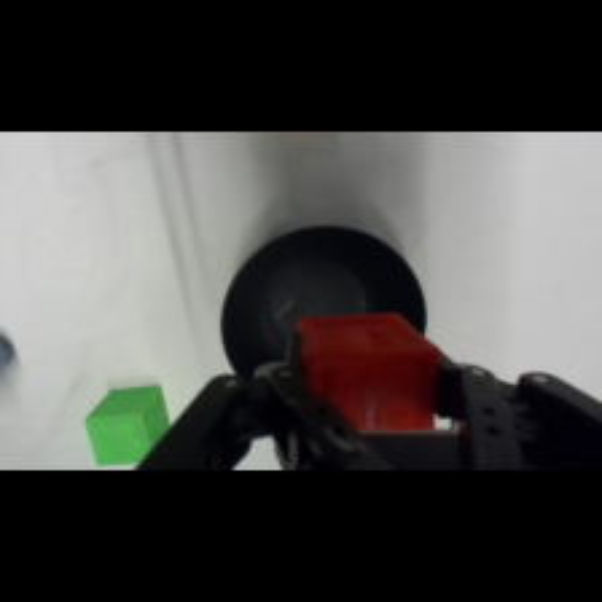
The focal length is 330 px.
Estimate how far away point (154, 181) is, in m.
0.30
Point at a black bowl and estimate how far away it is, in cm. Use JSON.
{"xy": [323, 288], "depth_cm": 32.1}
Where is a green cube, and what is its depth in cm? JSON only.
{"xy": [127, 423], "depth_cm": 31.4}
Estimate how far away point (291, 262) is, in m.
0.31
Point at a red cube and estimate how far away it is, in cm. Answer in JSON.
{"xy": [366, 369], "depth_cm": 12.4}
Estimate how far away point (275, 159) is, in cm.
29.6
